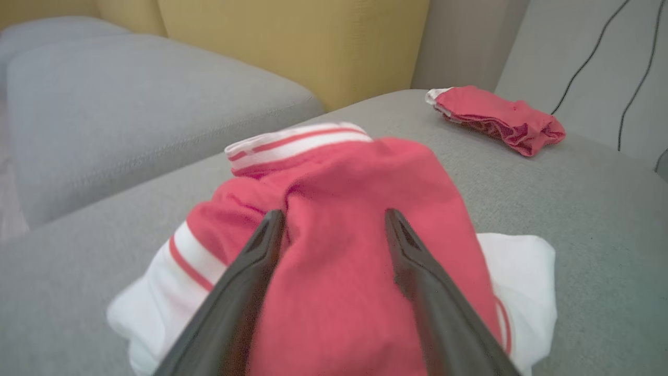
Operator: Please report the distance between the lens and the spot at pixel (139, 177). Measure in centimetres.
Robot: 37.1
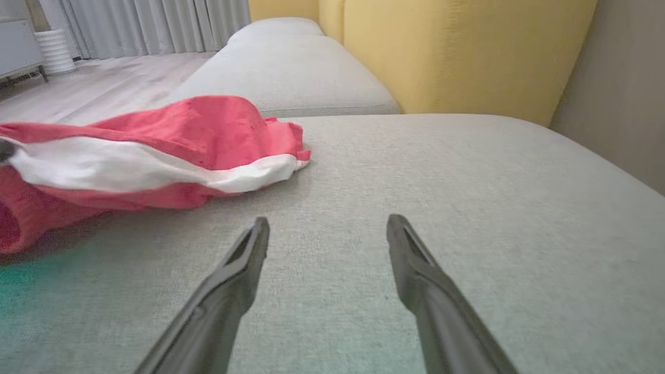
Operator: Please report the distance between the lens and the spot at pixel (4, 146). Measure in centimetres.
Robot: 15.6
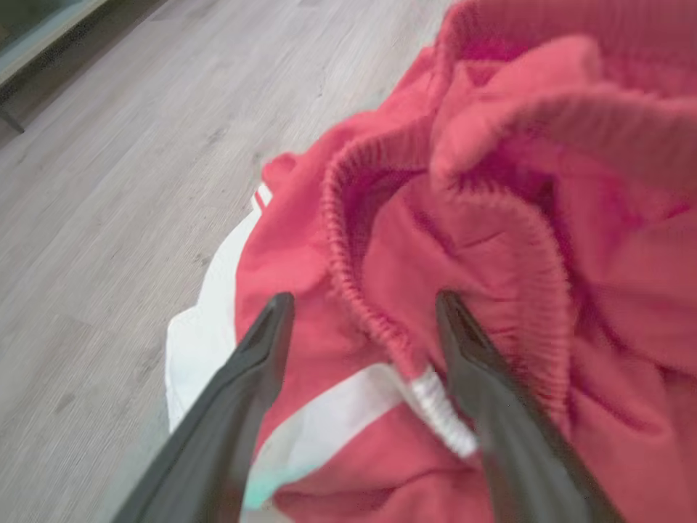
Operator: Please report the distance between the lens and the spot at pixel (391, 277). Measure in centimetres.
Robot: 10.7
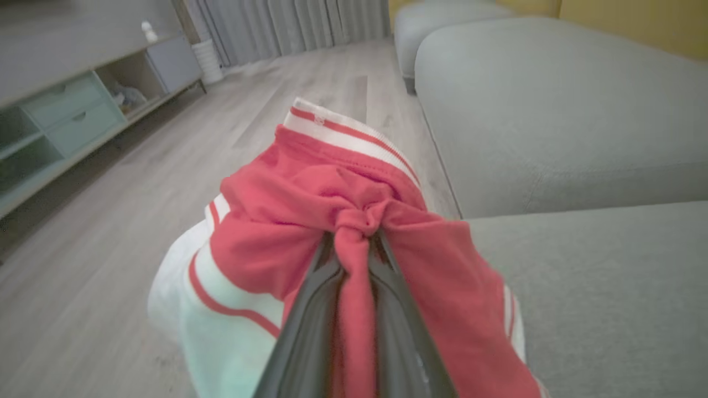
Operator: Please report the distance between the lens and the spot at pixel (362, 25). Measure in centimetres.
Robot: 298.7
